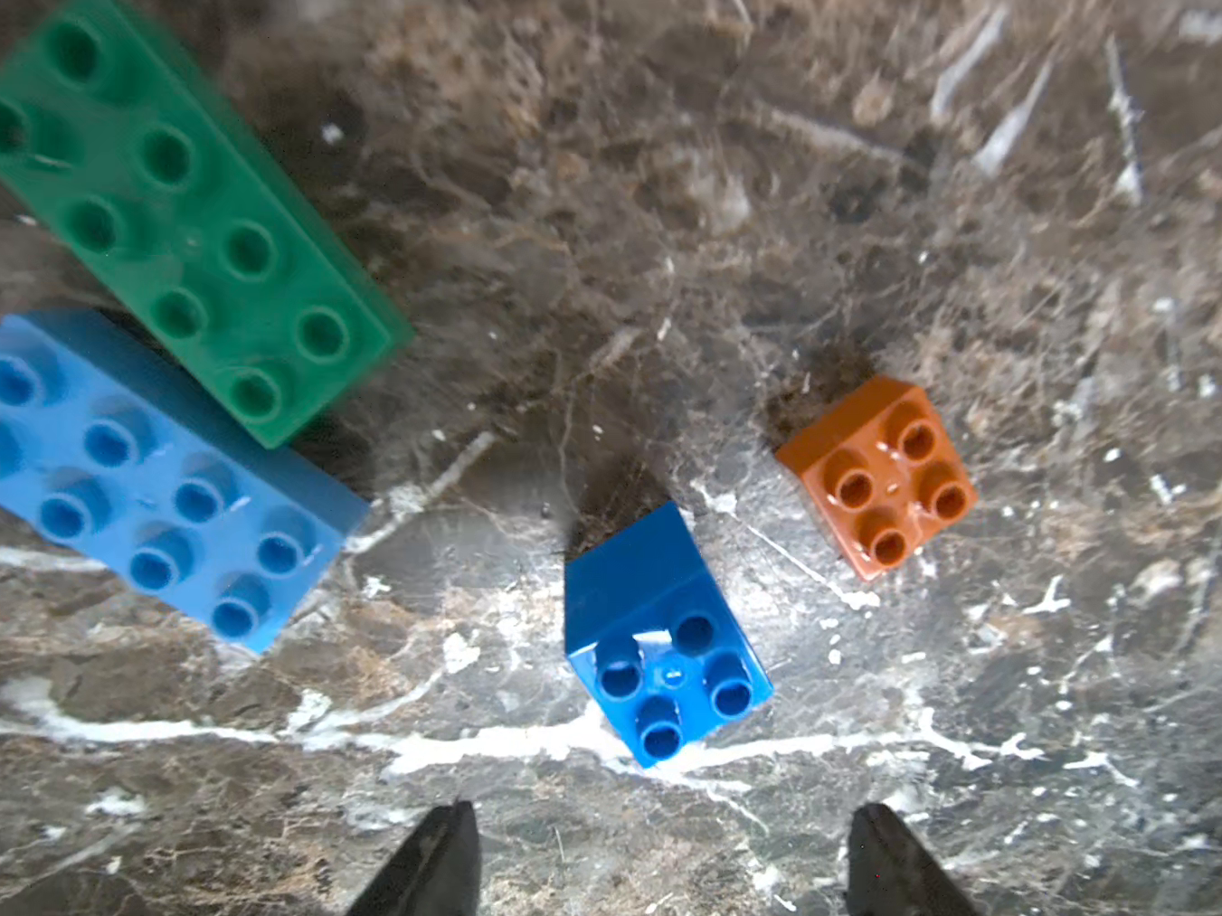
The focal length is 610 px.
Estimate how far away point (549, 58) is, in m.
0.12
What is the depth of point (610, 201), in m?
0.13
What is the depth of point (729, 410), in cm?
14.6
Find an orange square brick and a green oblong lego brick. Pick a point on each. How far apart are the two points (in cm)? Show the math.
Orange square brick: pixel (878, 468), depth ≈ 13.4 cm
Green oblong lego brick: pixel (100, 126), depth ≈ 9.6 cm
Gap across the image ≈ 14.5 cm
Depth gap = 13.4 − 9.6 = 3.8 cm
Straight-line distance = √(gap across the image² + depth gap²) = √(14.5² + 3.8²) = 15.0 cm
